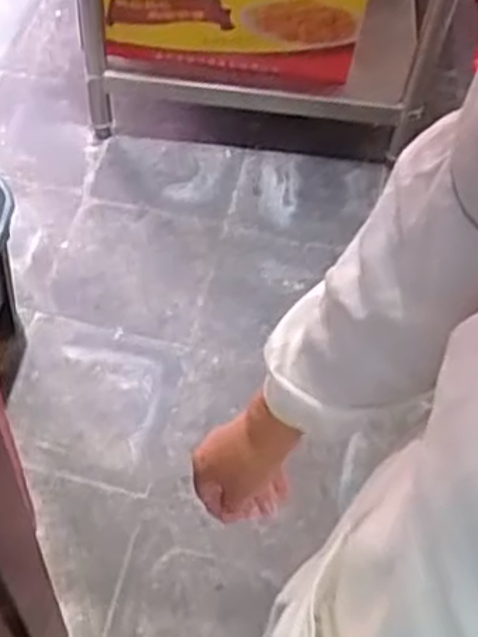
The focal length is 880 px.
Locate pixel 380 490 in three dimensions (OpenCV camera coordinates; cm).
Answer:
(7.7, 9.3, 48.5)

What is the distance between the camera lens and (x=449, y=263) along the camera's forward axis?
0.41 metres

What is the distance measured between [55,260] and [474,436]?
61.43 inches

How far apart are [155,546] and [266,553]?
7.32 inches

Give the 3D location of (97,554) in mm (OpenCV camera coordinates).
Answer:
(-236, 393, 1467)

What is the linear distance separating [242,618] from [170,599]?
0.390ft

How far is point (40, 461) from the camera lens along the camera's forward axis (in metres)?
1.52

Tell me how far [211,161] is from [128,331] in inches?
18.01

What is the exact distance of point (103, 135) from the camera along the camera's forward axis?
193.5cm

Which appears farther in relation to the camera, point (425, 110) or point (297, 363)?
point (425, 110)

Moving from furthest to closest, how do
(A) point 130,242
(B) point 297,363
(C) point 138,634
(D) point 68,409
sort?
(A) point 130,242 > (D) point 68,409 > (C) point 138,634 > (B) point 297,363

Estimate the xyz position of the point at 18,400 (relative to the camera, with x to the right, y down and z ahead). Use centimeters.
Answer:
(-41.4, 15.3, 163.7)

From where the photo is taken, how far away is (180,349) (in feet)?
5.48

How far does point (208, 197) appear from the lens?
6.117 ft

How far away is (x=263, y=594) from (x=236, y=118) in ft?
3.24

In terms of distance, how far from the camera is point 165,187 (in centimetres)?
187.3

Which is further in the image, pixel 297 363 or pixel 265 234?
pixel 265 234

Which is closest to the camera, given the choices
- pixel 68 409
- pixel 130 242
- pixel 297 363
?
pixel 297 363

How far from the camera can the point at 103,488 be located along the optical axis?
1510 millimetres

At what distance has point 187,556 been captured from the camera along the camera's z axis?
1.47 m

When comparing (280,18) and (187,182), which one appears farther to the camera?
(187,182)

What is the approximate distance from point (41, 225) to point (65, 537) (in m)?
0.69

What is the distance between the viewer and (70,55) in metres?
2.01
